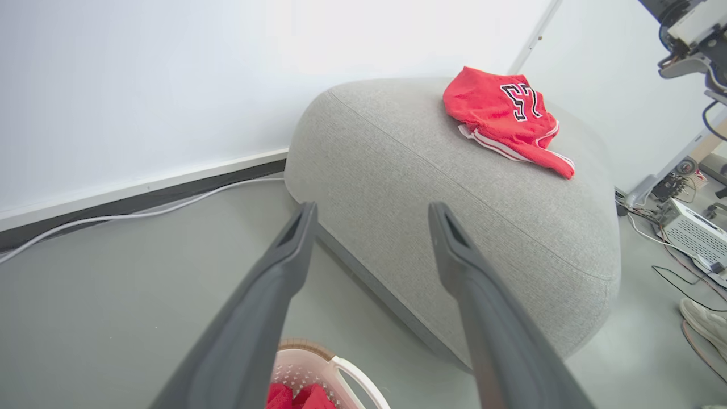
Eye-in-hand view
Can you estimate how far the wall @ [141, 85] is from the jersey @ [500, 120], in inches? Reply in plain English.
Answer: The segment joining the jersey @ [500, 120] and the wall @ [141, 85] has a length of 19.8 in.
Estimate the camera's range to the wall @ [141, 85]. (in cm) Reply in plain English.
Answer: From the viewpoint of this photo, the wall @ [141, 85] is 37.6 cm away.
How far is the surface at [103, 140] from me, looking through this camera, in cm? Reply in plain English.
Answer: The depth of the surface at [103, 140] is 38.4 cm.
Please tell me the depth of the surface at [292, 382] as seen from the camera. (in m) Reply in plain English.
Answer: From where the picture was taken, the surface at [292, 382] is about 0.319 m away.
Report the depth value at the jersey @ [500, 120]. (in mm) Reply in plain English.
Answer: Relative to the camera, the jersey @ [500, 120] sits at a depth of 385 mm.
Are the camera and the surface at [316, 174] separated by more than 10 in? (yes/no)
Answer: Yes.
